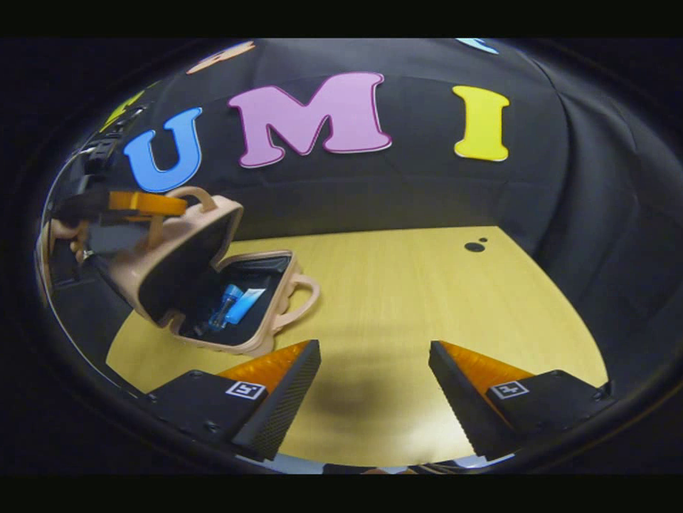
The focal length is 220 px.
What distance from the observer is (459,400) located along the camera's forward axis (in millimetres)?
68

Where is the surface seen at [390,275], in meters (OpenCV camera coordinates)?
(0.108, 0.046, 0.464)

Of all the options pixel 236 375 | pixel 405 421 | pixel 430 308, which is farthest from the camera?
pixel 430 308

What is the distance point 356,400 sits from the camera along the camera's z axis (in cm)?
22.9

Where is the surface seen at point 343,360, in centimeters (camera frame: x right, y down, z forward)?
(0.0, 17.8, 29.4)

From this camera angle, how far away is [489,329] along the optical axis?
28.8 centimetres

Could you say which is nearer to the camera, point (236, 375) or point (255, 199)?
point (236, 375)

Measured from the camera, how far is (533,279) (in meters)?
0.359

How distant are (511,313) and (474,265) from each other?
0.174m

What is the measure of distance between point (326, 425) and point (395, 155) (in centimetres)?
60.2

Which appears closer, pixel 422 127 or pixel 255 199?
pixel 422 127

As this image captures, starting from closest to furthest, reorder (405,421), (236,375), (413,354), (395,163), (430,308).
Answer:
(236,375) → (405,421) → (413,354) → (430,308) → (395,163)

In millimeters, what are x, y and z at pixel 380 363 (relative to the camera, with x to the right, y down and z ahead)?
(55, 179, 280)

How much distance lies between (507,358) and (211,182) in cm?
82.1

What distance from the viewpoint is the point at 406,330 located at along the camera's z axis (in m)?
0.328

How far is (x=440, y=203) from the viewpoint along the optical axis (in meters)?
0.541

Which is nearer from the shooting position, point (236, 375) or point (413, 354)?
point (236, 375)

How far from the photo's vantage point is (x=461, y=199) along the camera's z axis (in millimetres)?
520

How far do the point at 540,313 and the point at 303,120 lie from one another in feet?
2.295

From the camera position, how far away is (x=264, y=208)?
1.926 feet

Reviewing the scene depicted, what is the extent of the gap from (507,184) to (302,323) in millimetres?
671

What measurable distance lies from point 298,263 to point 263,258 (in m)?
0.097

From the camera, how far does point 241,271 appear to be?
0.515 meters
